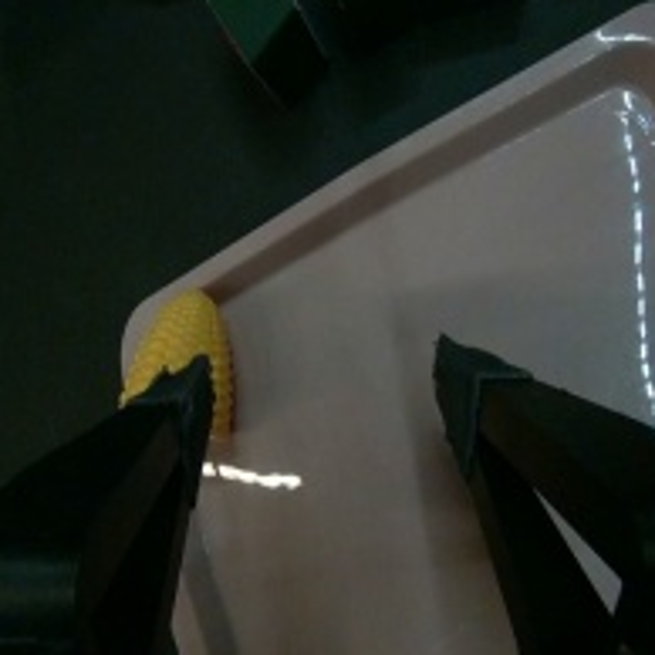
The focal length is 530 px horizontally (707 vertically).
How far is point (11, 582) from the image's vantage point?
0.068 meters

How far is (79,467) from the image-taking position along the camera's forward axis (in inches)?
3.46

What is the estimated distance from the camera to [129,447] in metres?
0.095

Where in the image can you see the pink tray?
(508,322)

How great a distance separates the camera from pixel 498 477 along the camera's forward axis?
0.402 ft

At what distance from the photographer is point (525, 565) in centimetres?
11.1

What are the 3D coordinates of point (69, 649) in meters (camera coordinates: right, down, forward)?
(-0.034, 0.032, 0.069)

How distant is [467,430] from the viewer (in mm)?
128

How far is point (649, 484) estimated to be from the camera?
7.9cm

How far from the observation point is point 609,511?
79mm

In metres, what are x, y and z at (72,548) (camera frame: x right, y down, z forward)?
(-0.035, 0.022, 0.070)
